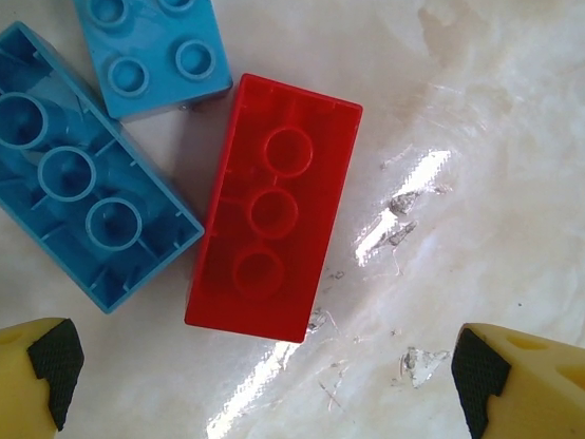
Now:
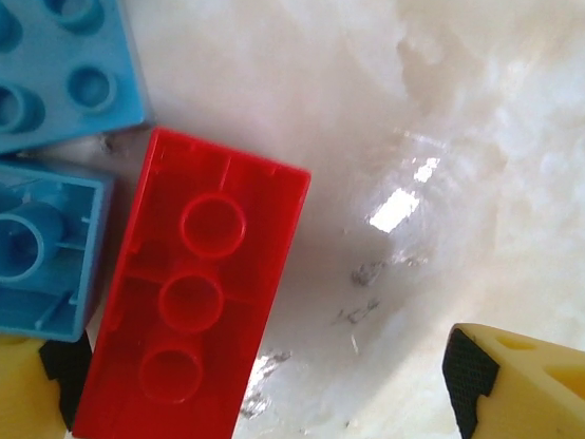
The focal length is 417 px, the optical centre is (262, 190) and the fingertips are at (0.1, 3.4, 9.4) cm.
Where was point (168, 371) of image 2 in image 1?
[256, 272]
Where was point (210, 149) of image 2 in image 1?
[285, 90]
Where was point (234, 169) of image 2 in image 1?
[303, 106]
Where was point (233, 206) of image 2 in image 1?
[304, 135]
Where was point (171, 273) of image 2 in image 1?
[256, 191]
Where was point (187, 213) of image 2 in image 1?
[268, 142]
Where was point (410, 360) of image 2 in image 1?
[442, 276]
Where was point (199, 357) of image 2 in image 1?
[280, 259]
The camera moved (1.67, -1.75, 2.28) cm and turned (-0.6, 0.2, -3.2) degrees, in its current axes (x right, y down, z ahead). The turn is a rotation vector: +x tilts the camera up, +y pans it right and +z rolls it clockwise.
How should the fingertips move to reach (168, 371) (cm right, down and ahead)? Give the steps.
Match in image 1: (256, 272)
Lens distortion: small
Without the rotation = (256, 272) rotated by (0.6, -0.2, 3.2) degrees = (250, 267)
Parallax in y = 267 - 371 = -104 px
Pixels from centre = 267 - 190 = 77 px
Depth = (focal length · move down - pixels from centre · move ahead) / parallax = (417 · (-1.75) - 77 · 2.28) / (-104) = (-729.75 - 175.56) / (-104) = -905.31 / (-104) = 8.7 cm
Right of the camera = (x - centre x) · depth / focal length = (168 - 262) · 8.7 / 417 = -2.0 cm
Down from the camera = (y - centre y) · depth / focal length = (371 - 190) · 8.7 / 417 = 3.8 cm
Offset = (right, down, depth) - fingertips = (-2.0, 3.8, 8.7) - (0.1, 3.4, 9.4) = (-2.1, 0.4, -0.7) cm
If I closed now, would that point be between the fingertips? maybe
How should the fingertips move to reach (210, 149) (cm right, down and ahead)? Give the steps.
Match in image 1: (285, 90)
Lens distortion: small
Without the rotation = (285, 90) rotated by (0.6, -0.2, 3.2) degrees = (289, 87)
Parallax in x = 289 - 210 = 79 px
Pixels from centre = 289 - 262 = 27 px
Depth = (focal length · move right - pixels from centre · move ahead) / parallax = (417 · 1.67 - 27 · 2.28) / 79 = (696.39 - 61.56) / 79 = 634.83 / 79 = 8.0 cm
Right of the camera = (x - centre x) · depth / focal length = (210 - 262) · 8.0 / 417 = -1.0 cm
Down from the camera = (y - centre y) · depth / focal length = (149 - 190) · 8.0 / 417 = -0.8 cm
Offset = (right, down, depth) - fingertips = (-1.0, -0.8, 8.0) - (0.1, 3.4, 9.4) = (-1.1, -4.2, -1.4) cm
If I closed now, would that point be between the fingertips? no
